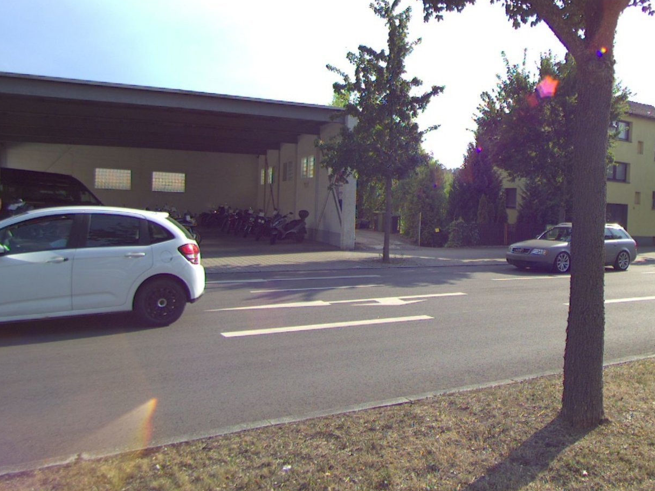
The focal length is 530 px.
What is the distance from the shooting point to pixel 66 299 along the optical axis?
22.5ft

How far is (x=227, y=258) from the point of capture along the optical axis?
760cm

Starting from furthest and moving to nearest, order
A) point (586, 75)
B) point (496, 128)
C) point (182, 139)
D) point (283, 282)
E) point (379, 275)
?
point (182, 139) → point (496, 128) → point (379, 275) → point (283, 282) → point (586, 75)

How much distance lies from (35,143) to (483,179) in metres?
26.7

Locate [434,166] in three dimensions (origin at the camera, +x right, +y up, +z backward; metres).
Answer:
(5.83, 4.13, -28.36)

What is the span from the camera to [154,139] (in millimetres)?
32567

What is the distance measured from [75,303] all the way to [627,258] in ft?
51.9

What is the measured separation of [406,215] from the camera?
2622cm

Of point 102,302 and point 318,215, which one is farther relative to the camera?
point 318,215

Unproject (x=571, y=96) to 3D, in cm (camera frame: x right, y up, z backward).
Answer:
(150, 88, -309)

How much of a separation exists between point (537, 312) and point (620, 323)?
4.05ft

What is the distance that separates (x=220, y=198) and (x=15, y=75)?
21.9 m

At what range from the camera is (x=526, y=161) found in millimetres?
19207

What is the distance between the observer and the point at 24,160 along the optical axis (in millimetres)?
33690

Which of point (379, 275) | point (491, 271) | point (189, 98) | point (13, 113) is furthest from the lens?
point (13, 113)

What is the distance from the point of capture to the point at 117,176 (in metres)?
35.4

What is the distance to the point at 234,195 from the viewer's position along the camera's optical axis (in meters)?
37.8

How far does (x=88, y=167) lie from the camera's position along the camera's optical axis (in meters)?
34.8

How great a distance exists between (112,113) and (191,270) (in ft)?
50.2

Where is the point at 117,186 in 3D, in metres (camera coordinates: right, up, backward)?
(-13.25, 3.68, -35.40)

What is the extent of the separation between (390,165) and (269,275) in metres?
6.20

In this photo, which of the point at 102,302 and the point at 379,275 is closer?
the point at 102,302

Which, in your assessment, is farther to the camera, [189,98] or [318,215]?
[318,215]
